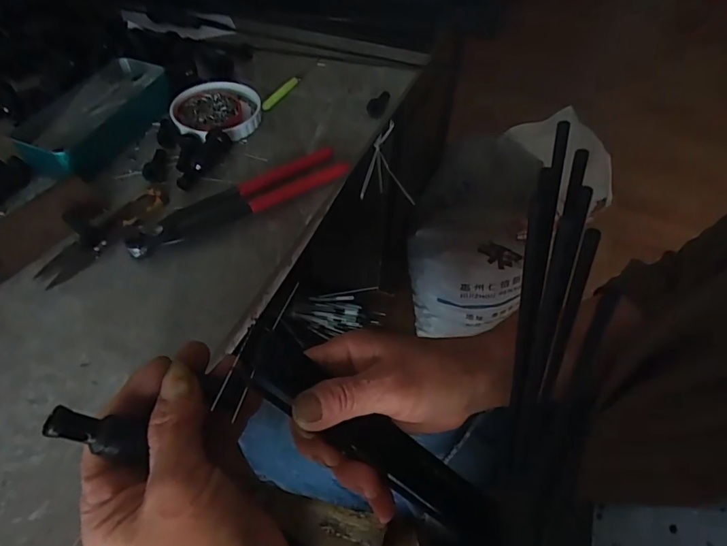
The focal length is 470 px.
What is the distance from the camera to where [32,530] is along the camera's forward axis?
26.2 cm

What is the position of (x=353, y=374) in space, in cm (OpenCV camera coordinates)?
(-0.5, 5.9, 27.2)

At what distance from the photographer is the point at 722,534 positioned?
175 mm

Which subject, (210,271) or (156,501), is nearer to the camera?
(156,501)

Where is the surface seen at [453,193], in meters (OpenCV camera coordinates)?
(0.207, -0.180, 1.070)

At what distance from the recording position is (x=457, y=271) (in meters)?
1.03

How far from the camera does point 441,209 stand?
3.500 feet

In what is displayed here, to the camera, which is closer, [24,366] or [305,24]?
[24,366]

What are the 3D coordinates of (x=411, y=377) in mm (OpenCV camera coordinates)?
(26, 57, 256)

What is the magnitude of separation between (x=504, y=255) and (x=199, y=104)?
25.58 inches

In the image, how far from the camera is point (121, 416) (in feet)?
0.73

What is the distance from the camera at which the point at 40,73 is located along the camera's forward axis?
20.65 inches

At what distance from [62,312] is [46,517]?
14.5cm

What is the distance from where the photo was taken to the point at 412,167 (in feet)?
3.94

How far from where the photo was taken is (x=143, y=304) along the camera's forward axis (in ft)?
1.16

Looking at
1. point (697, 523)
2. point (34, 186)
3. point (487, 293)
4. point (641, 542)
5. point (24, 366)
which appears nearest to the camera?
point (697, 523)

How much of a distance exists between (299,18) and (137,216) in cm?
37.8

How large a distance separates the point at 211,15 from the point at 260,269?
466 millimetres

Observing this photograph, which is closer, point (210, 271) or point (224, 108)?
point (210, 271)

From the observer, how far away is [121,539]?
0.19 metres

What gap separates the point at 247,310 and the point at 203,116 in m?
0.25

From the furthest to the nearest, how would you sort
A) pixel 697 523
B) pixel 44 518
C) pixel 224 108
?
pixel 224 108, pixel 44 518, pixel 697 523

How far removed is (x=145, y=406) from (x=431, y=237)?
0.83 metres
